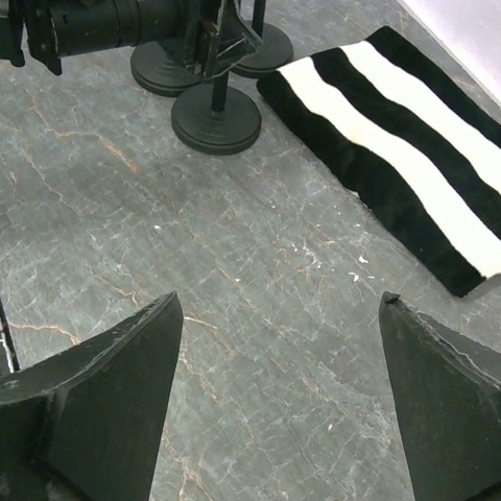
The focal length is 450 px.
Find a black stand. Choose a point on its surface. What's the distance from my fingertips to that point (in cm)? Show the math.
Where the fingertips would meet: at (280, 302), depth ≈ 15.0 cm
Black stand: at (214, 114), depth ≈ 55.3 cm
Forward = object depth − fingertip depth = 55.3 − 15.0 = 40.3 cm
Right of the fingertips ≈ -8.5 cm
Down from the fingertips ≈ -18.6 cm
Straight-line distance = √(forward² + right² + down²) = √(40.3² + (-8.5)² + (-18.6)²) = 45.2 cm
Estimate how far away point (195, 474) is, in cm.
37.3
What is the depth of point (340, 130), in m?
0.561
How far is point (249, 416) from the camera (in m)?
0.402
